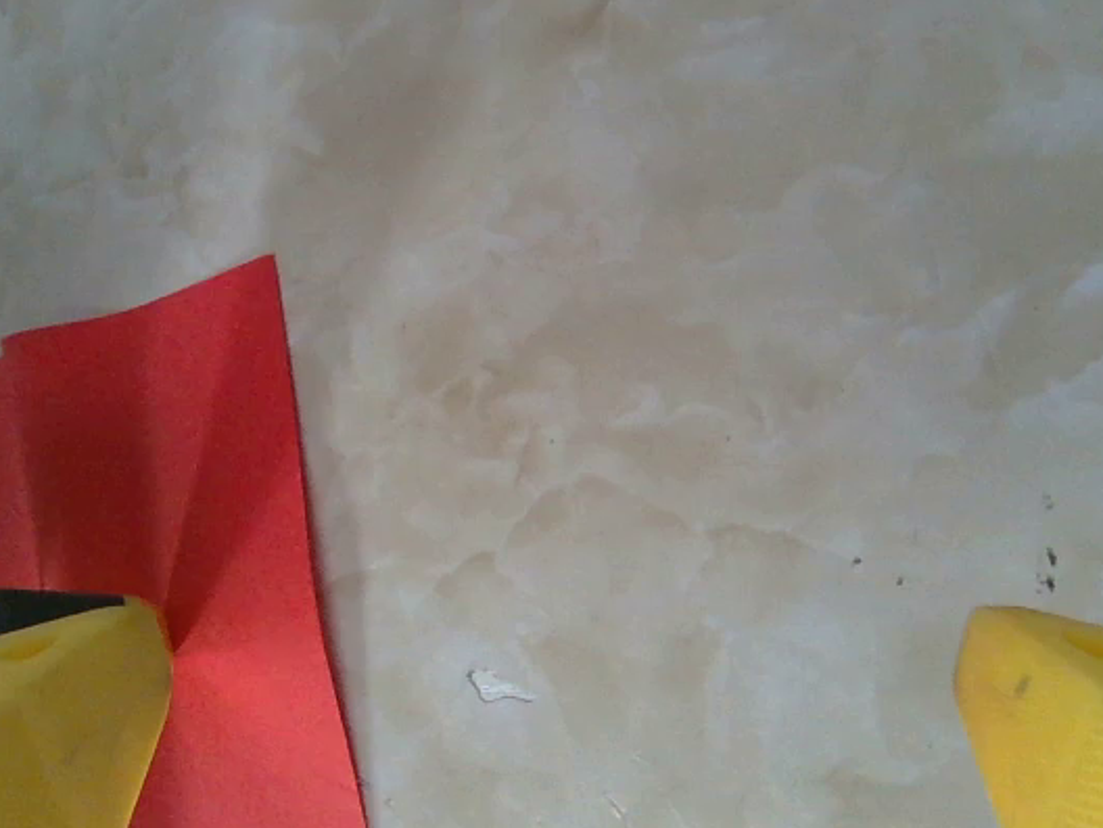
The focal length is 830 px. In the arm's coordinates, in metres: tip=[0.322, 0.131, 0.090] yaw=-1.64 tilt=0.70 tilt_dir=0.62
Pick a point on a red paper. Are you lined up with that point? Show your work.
Red paper: at (120, 456)
Where the gripper would land if lowered straight down: (750, 539)
Gap right in the image ~ -0.193 m
Gap up in the image ~ 0.012 m
Image right, in the arm's axes = (cos(yaw), sin(yaw)) = (cos(-1.64), sin(-1.64)) = (-0.069, -0.998)
Image up, in the arm's axes = (-sin(yaw), cos(yaw)) = (0.998, -0.069)
Move = gap right * image right + gap up * image up = -0.193 * (-0.069, -0.998) + 0.012 * (0.998, -0.069) = (0.025, 0.192) m
New position = tip + move = (0.322, 0.131) + (0.025, 0.192) = (0.347, 0.323) m
Length of the move = sqrt(0.025**2 + 0.192**2) = 0.194 m
Lined up (within 0.02 m)? 0.194 >= 0.02, so no
